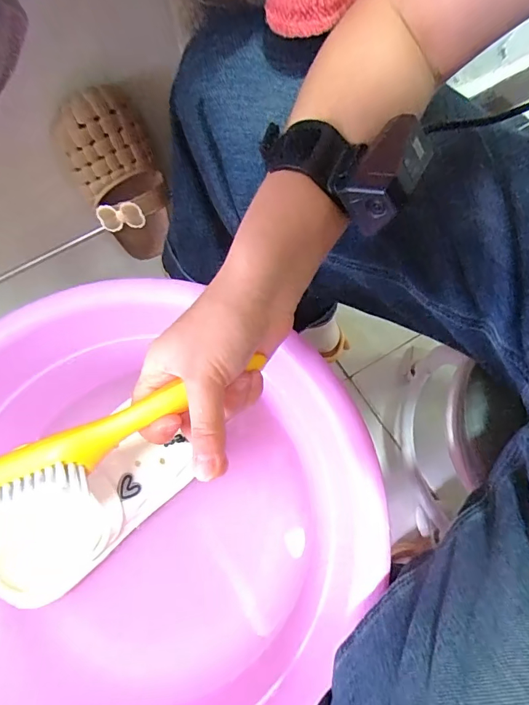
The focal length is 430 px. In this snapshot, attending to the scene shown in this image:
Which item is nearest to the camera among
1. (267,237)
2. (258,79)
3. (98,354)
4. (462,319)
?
(267,237)

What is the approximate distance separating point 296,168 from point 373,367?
19.54 inches

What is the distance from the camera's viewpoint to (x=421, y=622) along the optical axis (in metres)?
0.25

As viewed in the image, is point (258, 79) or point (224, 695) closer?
point (258, 79)

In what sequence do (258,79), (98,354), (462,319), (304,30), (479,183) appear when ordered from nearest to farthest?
1. (304,30)
2. (258,79)
3. (479,183)
4. (462,319)
5. (98,354)

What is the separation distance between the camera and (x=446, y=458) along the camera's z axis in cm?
68.6

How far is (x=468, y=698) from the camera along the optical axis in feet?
0.67

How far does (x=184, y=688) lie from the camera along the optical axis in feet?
1.29

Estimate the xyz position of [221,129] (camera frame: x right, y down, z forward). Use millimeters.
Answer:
(-34, -173, 335)

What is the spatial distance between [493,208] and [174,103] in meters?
0.28

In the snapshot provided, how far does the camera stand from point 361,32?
0.871 feet

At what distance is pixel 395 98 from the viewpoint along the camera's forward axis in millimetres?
269

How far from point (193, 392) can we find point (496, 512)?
230 mm

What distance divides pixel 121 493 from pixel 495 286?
373mm

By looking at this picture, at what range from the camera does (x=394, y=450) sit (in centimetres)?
67.2

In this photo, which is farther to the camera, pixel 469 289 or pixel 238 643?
pixel 238 643

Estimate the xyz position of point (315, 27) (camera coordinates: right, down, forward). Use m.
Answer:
(0.032, -0.207, 0.277)

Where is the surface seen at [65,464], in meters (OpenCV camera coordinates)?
(-0.108, 0.061, 0.235)

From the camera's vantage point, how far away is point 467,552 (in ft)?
0.92

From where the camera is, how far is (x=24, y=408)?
461 mm

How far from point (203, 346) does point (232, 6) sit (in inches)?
11.52

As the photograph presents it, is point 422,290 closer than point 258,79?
No

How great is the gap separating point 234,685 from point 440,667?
9.60 inches
